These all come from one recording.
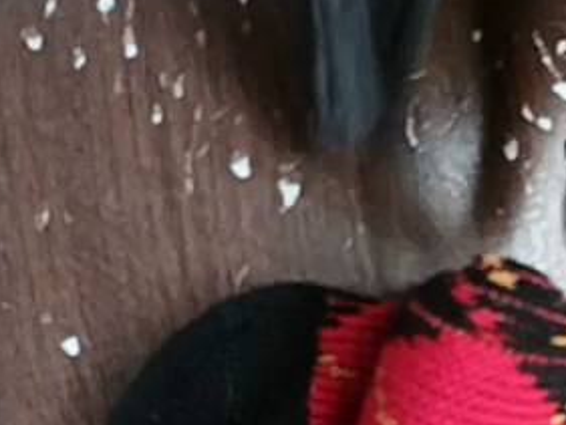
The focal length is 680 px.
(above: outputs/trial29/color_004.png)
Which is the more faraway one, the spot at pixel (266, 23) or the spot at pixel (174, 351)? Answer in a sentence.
The spot at pixel (266, 23) is the more distant one.
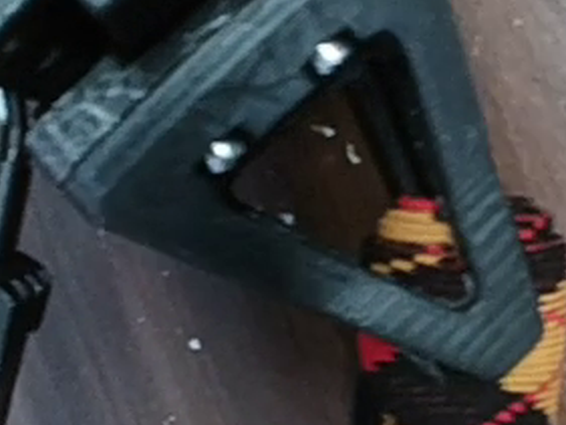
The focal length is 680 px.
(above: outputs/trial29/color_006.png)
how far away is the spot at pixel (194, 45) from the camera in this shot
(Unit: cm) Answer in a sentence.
I'd estimate 9.2cm.
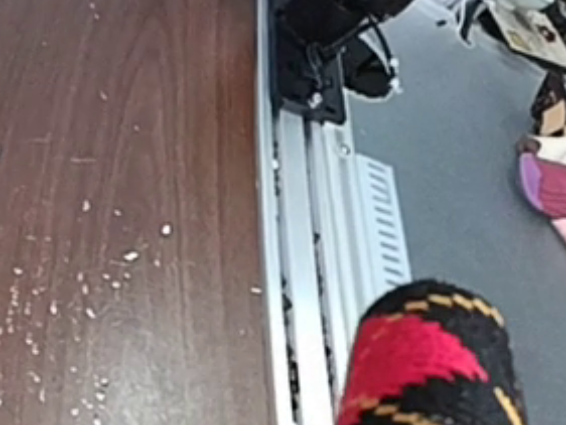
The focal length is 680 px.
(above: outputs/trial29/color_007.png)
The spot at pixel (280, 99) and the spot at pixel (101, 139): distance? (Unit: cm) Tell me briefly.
Looks like 16.4cm.
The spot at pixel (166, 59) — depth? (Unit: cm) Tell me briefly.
50.4cm from the camera.
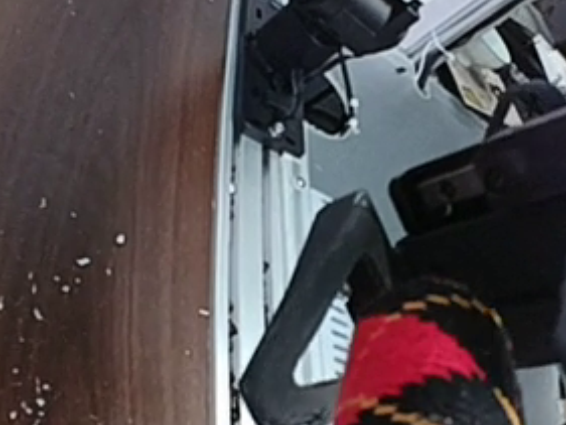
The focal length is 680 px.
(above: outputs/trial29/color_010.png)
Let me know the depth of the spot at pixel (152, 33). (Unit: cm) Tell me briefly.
Close to 52.3cm.
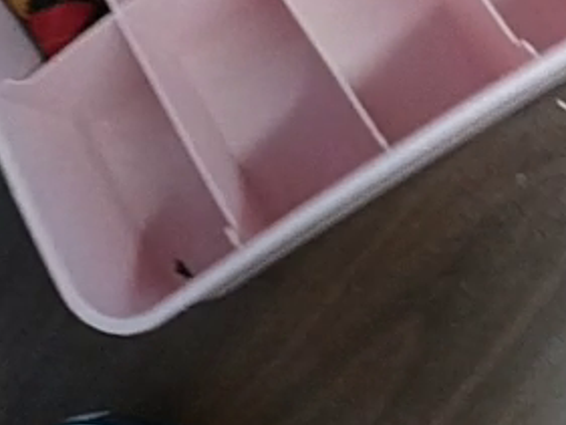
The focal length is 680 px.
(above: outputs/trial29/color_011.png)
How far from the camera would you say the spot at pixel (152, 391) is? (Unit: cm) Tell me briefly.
Close to 31.6cm.
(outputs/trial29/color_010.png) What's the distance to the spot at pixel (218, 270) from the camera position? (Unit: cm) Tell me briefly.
Depth: 44.7cm.
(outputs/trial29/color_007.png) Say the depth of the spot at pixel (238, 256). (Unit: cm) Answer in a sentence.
It's about 44.2cm away.
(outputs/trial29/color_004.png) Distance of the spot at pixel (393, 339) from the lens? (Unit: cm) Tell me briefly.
8.5cm from the camera.
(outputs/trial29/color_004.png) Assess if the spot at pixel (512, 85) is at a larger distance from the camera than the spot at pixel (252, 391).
Yes.
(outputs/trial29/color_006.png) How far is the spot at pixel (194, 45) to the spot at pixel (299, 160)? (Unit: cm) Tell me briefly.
Roughly 8.7cm.
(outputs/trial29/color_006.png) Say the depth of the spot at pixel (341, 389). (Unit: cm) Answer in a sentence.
It's about 16.7cm away.
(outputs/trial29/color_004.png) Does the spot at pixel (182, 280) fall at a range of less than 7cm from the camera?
No.
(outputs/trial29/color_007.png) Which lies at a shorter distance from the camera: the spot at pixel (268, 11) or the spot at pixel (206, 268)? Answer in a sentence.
The closer one is the spot at pixel (206, 268).
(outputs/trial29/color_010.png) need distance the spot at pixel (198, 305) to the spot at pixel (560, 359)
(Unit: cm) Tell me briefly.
roughly 34.5cm
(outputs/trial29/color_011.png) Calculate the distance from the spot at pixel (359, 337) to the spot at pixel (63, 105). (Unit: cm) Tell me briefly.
Estimated: 17.0cm.
